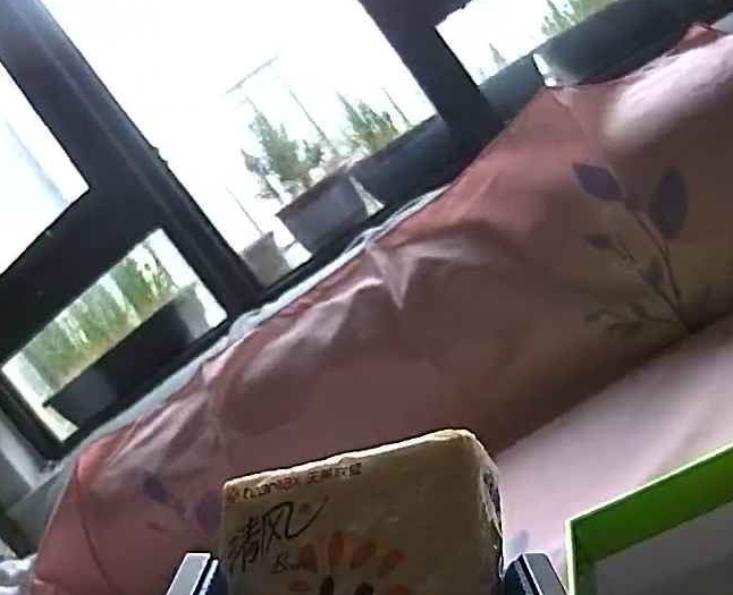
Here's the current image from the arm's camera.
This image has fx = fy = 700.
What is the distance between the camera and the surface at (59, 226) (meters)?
1.387 meters

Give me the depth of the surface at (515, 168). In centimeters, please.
65.5 centimeters

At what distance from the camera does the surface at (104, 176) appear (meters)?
1.342 meters

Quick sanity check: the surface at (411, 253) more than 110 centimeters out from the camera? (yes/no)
no

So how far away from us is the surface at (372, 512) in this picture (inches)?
4.4 inches

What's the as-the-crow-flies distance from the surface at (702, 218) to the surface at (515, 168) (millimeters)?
184 millimeters

